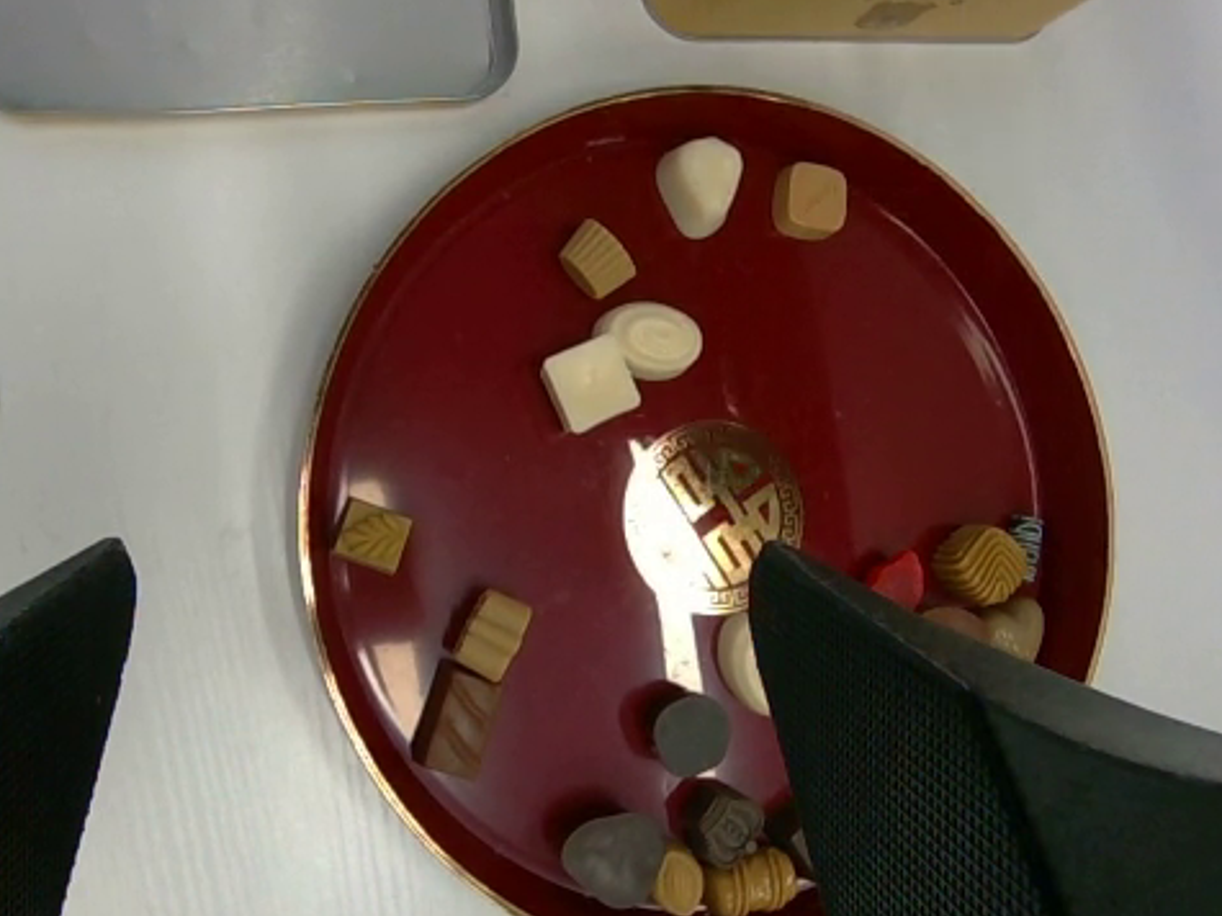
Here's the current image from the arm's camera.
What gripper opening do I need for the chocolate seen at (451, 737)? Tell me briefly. 0.022 m
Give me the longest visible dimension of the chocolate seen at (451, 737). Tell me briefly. It's 0.032 m long.
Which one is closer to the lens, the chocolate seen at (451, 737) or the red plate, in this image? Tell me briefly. That would be the chocolate.
